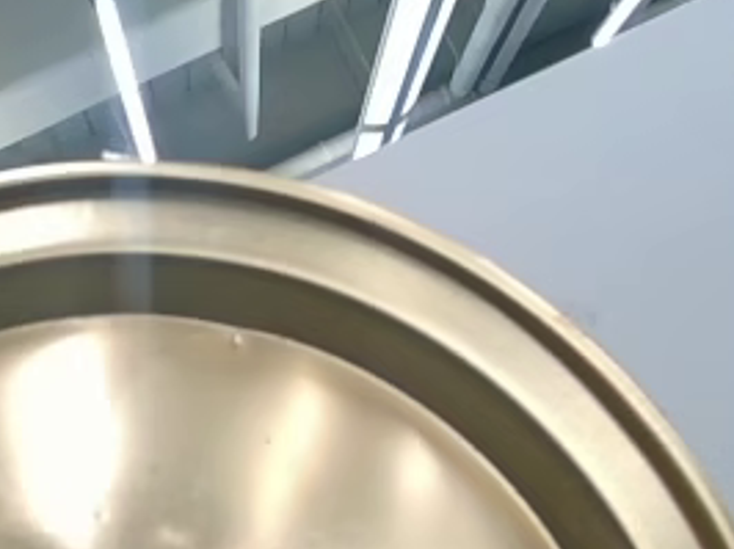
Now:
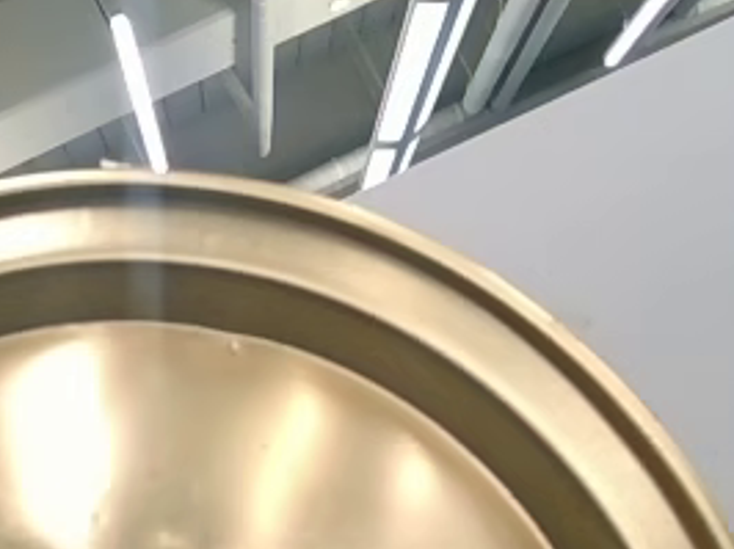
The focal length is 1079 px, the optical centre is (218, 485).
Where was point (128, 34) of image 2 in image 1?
[113, 15]
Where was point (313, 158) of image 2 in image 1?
[299, 142]
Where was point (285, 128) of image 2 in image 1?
[272, 111]
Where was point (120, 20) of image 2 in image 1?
[105, 1]
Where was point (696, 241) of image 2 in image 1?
[687, 218]
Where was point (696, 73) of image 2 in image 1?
[688, 47]
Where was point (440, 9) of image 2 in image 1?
out of view
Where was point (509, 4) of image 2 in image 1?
out of view
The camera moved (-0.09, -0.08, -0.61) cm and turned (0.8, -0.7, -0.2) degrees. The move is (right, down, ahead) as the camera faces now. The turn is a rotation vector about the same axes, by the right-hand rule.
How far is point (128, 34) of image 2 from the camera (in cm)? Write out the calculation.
Match in image 1: (113, 15)
Lens distortion: small
Without the rotation = (113, 15) rotated by (-0.8, 0.7, 0.2) degrees = (128, 33)
Parallax in y = 33 - 34 = -1 px, too small to triangulate
Estimated depth ≈ 288.0 cm
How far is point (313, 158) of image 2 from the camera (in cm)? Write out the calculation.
Match in image 1: (299, 142)
Lens distortion: small
Without the rotation = (299, 142) rotated by (-0.8, 0.7, 0.2) degrees = (313, 158)
Parallax in x = 313 - 313 = 0 px, too small to triangulate
Estimated depth ≈ 388.3 cm
